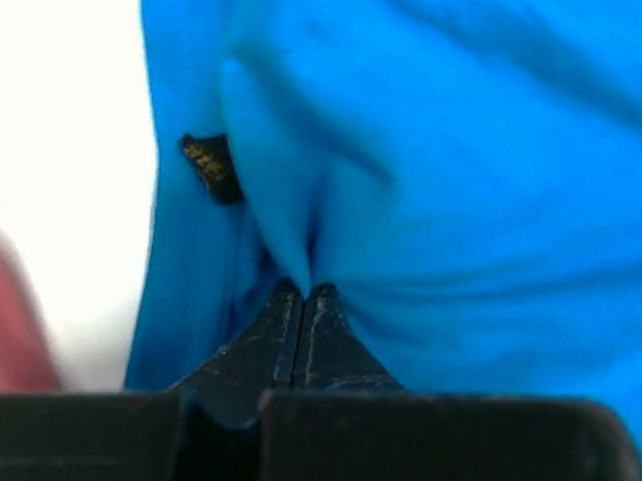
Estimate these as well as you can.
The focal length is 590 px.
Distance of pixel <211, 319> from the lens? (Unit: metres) 0.137
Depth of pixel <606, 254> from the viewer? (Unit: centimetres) 15.5
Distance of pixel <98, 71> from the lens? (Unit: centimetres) 14.2
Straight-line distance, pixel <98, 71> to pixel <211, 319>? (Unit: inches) 2.6
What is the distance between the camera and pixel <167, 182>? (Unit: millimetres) 136
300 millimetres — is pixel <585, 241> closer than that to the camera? yes
